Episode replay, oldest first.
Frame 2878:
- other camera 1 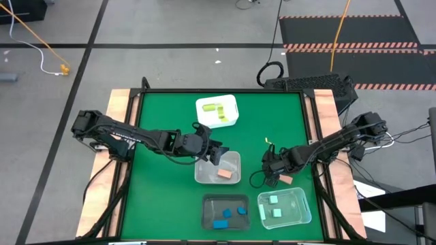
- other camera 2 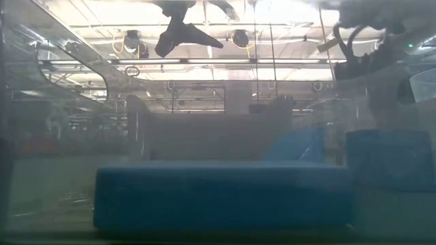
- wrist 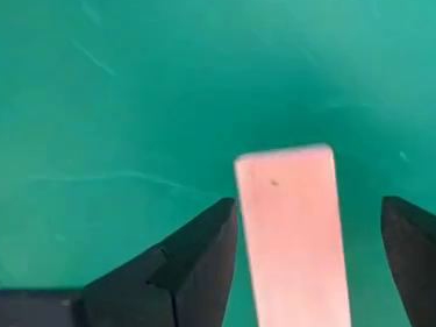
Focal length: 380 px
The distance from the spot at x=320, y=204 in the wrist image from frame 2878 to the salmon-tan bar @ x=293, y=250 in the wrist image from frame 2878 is 1.6 cm.
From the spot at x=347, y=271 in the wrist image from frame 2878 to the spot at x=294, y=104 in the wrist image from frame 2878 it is 5.8 cm.
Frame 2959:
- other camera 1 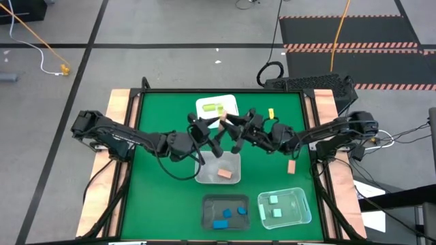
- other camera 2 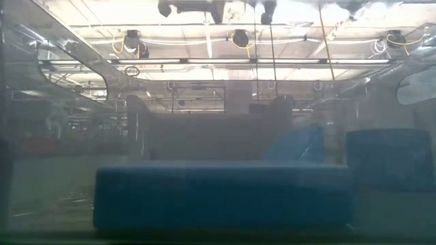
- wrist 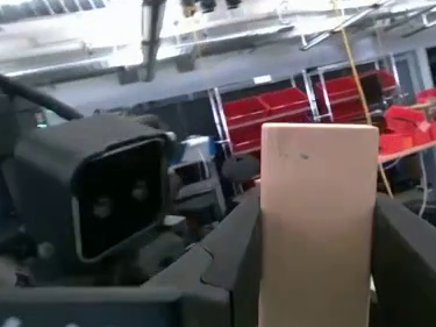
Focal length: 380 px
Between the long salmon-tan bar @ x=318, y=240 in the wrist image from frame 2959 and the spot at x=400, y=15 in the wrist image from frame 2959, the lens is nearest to the long salmon-tan bar @ x=318, y=240 in the wrist image from frame 2959.
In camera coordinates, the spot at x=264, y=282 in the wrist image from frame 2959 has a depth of 9.6 cm.
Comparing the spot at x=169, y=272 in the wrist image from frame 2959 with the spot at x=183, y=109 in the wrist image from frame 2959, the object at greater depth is the spot at x=183, y=109 in the wrist image from frame 2959.
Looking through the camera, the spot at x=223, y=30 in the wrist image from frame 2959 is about 438.4 cm away.
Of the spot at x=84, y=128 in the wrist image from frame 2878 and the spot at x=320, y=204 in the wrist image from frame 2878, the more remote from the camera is the spot at x=84, y=128 in the wrist image from frame 2878.
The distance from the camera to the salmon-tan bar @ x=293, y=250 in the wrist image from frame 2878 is 10.6 cm.
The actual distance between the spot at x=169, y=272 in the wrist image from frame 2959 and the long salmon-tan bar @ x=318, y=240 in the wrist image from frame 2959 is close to 4.1 cm.
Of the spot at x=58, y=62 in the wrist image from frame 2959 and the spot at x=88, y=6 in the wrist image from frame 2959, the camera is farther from the spot at x=58, y=62 in the wrist image from frame 2959.
